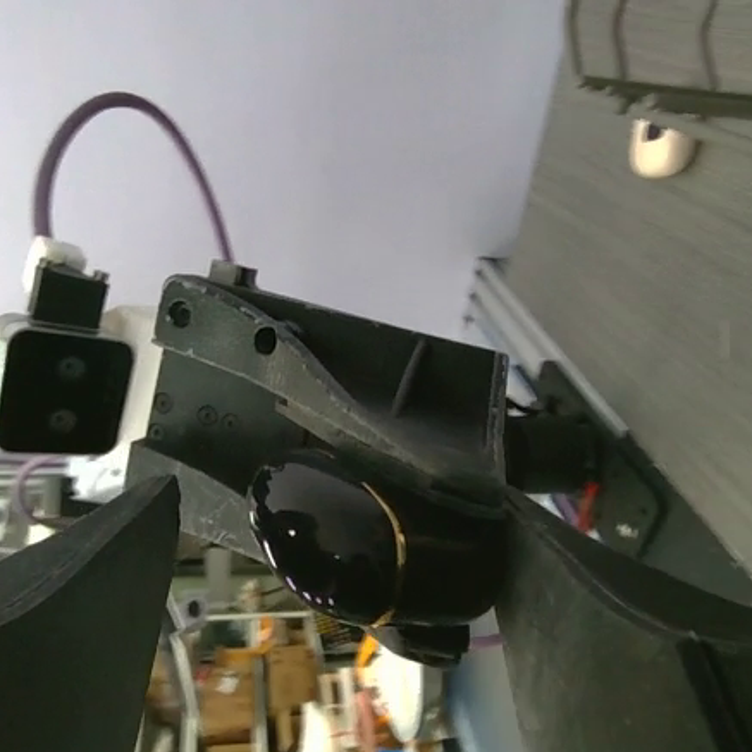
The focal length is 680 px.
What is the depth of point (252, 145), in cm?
65.7
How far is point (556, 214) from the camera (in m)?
0.590
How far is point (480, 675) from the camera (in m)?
0.735
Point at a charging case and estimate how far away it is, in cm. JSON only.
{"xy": [659, 154], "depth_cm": 41.8}
